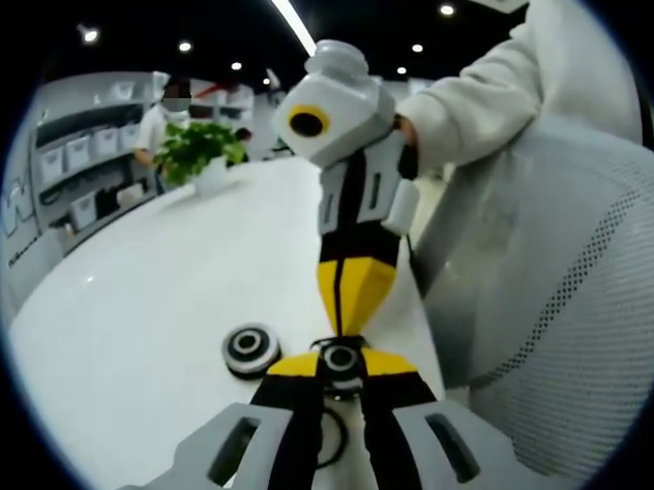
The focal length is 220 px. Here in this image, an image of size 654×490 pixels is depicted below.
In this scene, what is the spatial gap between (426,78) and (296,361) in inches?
232.57

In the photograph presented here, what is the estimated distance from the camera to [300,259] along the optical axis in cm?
26.0

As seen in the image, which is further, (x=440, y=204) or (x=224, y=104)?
(x=224, y=104)

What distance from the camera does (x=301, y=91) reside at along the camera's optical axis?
0.11 meters

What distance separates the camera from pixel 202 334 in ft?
0.52

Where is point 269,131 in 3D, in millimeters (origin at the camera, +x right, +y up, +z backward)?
(-1345, 2627, -4512)

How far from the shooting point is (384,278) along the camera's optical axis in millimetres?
125

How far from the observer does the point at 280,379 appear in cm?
7.1

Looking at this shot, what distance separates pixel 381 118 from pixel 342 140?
0.096 feet

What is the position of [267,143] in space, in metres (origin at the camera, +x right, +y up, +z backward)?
(-1.395, 2.371, -4.613)

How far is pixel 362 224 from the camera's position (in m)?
0.13

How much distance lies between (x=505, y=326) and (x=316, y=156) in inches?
7.27

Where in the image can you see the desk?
(151, 337)

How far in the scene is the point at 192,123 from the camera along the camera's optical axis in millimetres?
604

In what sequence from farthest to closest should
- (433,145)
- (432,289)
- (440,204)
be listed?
(440,204) > (432,289) > (433,145)

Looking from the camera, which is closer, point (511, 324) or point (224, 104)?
point (511, 324)

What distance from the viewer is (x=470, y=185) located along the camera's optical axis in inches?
7.38

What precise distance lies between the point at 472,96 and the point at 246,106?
4.74 m
